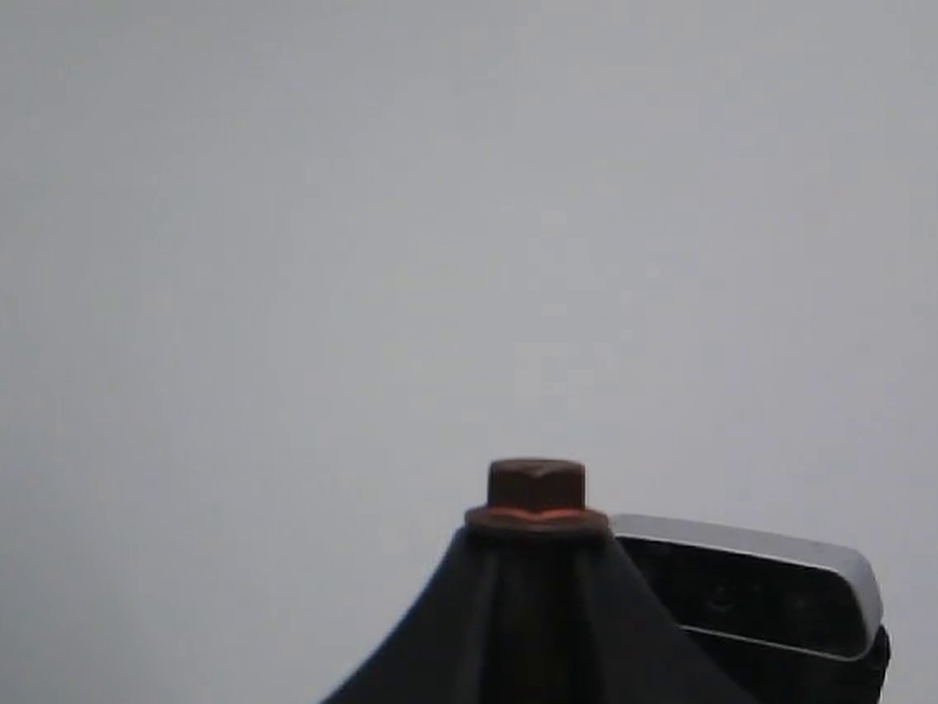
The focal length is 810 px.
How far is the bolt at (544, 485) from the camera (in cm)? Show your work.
Physical size ~ 1.3 cm
Opposite edges: (488, 485), (584, 485)
Size in the image = 584 - 488 = 96 px
Depth = focal length * physical size / size in the image = 810 * 1.3 / 96 = 11.0 cm
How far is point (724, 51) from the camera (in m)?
0.52
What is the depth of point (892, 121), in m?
0.49
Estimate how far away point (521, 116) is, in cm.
55.9
